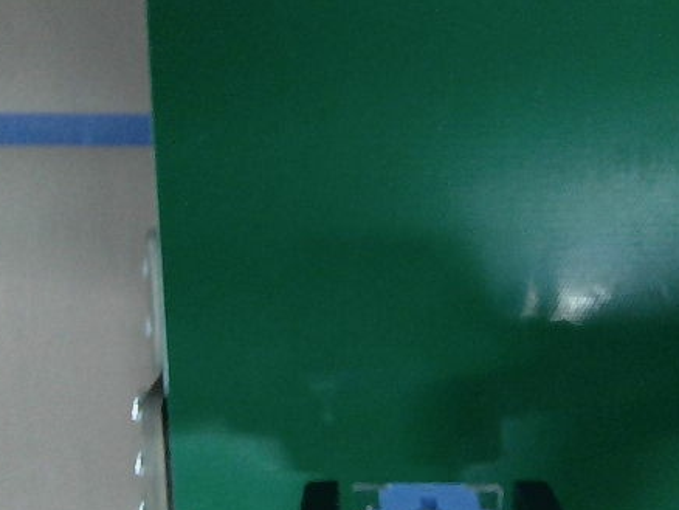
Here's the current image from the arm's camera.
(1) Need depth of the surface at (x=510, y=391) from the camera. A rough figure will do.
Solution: Roughly 17 centimetres.
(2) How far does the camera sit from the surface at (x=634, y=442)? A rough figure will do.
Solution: I'd estimate 18 centimetres.
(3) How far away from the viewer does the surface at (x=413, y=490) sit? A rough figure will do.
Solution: About 16 centimetres.
